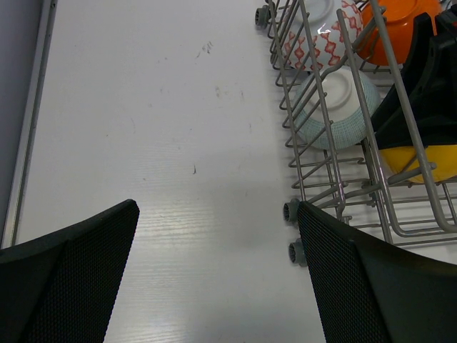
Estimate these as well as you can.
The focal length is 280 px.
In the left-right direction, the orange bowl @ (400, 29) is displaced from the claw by two hundred thirty-two millimetres right.
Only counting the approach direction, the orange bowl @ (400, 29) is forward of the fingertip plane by three hundred three millimetres.
